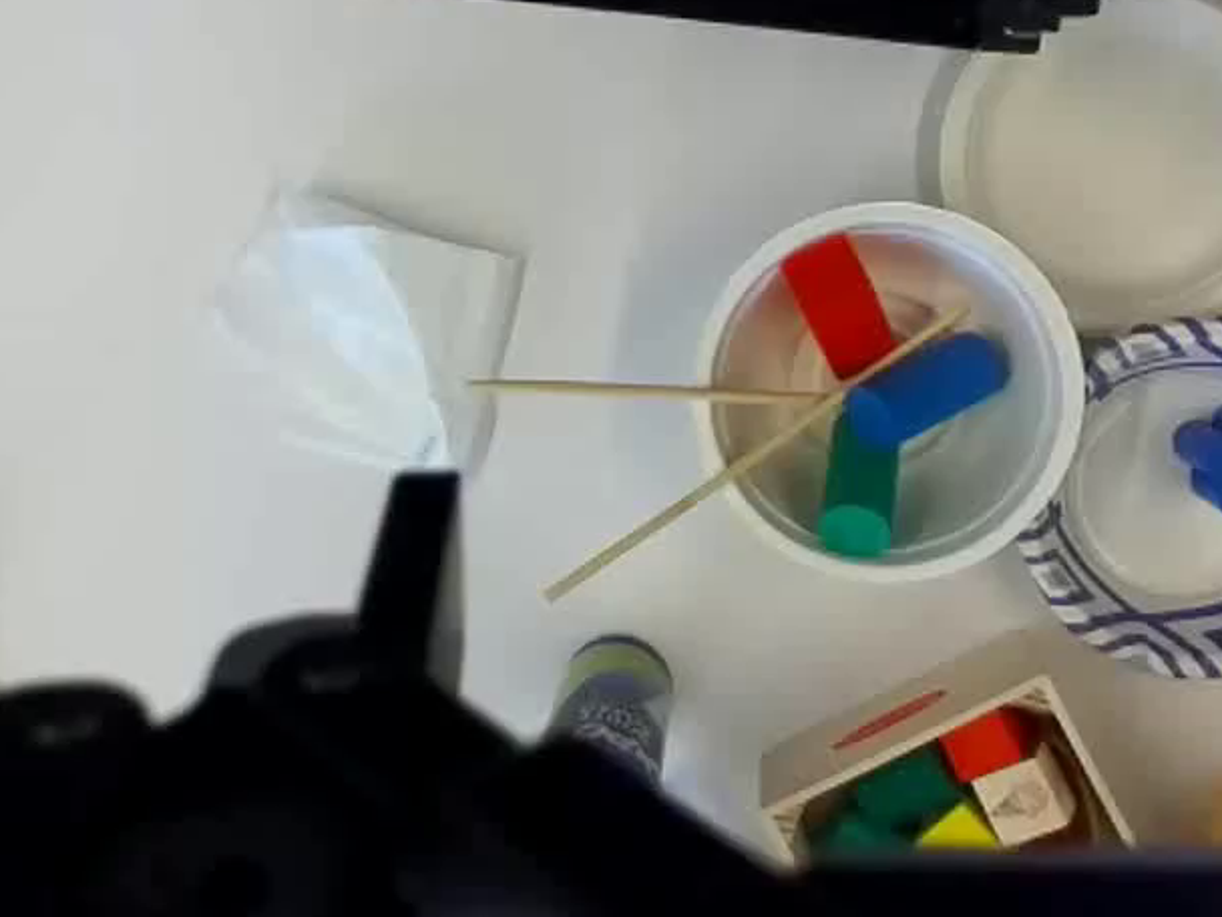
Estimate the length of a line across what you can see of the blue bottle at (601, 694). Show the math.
True span ≈ 4.9 cm
Edge pixels: (561, 682), (669, 715)
Apparent span = sqrt((669 - 561)^2 + (715 - 682)^2) = 113 px
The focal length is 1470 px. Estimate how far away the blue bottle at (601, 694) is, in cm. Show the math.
Distance = focal length * true span / apparent span = 1470 * 4.9 / 113 = 63.7 cm
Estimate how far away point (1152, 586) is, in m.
0.637
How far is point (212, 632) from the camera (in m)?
0.694
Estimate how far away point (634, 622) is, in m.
0.673
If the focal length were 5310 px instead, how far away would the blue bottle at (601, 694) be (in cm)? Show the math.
Distance = focal length * true span / apparent span = 5310 * 4.9 / 113 = 230.3 cm
